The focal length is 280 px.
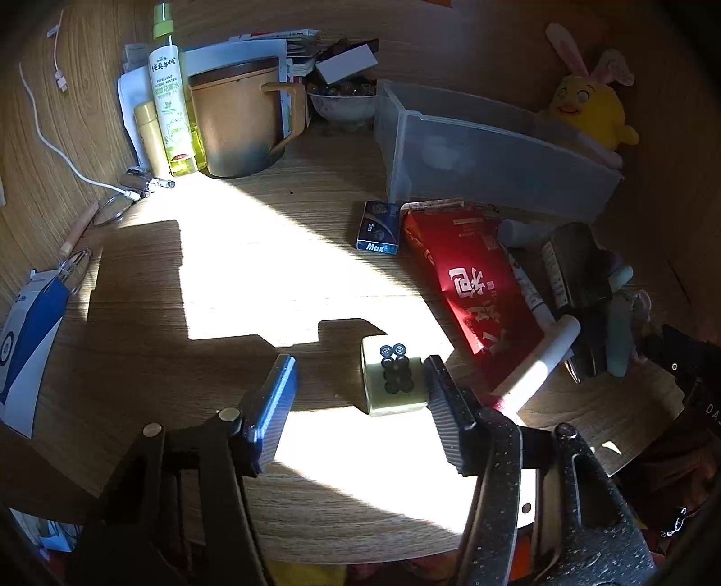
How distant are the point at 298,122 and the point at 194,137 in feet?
0.437

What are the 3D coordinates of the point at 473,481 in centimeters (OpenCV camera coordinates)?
(5.0, 8.3, 9.4)

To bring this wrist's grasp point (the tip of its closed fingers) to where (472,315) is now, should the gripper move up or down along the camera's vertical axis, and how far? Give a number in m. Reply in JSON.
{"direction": "up", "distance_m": 0.022}

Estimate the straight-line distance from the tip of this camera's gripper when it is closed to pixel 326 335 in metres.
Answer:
0.023

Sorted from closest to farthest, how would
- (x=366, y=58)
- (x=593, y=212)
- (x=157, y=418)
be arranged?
(x=157, y=418)
(x=593, y=212)
(x=366, y=58)

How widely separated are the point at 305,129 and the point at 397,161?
20.2cm

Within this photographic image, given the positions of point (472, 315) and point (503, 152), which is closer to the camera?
point (472, 315)

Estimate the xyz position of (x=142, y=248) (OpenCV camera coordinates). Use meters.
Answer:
(-0.183, -0.036, 0.177)

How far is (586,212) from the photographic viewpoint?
219mm

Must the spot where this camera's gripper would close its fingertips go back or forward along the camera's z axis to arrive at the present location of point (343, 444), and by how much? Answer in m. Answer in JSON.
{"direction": "back", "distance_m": 0.025}

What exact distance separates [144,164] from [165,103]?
0.391ft

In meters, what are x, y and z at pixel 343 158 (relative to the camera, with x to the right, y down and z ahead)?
(-0.018, -0.139, 0.266)

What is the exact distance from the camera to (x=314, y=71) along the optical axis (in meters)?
0.273

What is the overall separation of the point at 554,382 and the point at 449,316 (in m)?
0.076

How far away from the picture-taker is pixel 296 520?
82 millimetres

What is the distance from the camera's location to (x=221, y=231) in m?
0.189

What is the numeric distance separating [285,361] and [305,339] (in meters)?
0.033

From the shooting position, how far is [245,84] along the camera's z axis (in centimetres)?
16.8

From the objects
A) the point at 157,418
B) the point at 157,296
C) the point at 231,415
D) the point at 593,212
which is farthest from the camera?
the point at 593,212

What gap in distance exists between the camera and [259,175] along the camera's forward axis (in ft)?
0.797

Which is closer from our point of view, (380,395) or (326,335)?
(380,395)

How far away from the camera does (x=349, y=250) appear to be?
0.179 meters

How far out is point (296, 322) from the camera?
0.144m

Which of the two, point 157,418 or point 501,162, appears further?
point 501,162

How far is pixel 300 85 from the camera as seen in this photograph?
17.9 centimetres

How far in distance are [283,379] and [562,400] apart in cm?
14.5

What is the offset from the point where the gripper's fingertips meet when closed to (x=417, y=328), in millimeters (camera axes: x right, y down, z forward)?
(31, -15, 13)
